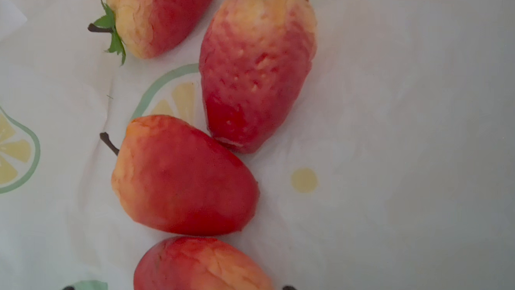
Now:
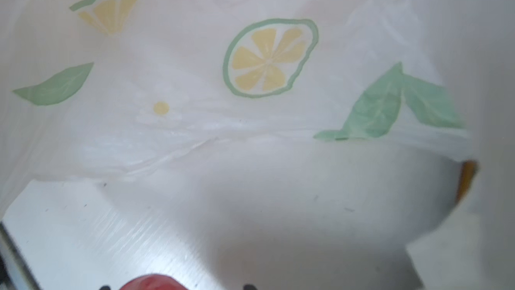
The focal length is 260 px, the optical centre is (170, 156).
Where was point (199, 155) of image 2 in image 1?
out of view
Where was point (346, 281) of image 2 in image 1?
out of view
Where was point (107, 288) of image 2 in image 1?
moved
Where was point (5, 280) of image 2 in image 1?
out of view
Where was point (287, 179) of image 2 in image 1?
out of view
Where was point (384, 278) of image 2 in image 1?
out of view
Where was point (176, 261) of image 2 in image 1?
out of view
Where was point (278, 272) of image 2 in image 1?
out of view
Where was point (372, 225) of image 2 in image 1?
out of view
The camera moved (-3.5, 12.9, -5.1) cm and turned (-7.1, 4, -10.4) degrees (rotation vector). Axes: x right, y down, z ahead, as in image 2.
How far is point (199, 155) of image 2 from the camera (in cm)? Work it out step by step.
Match in image 1: out of view, so can't triangulate
Depth by eye ~ 18.3 cm
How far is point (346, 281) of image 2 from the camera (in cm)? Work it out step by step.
Match in image 1: out of view, so can't triangulate
Depth by eye ~ 14.4 cm
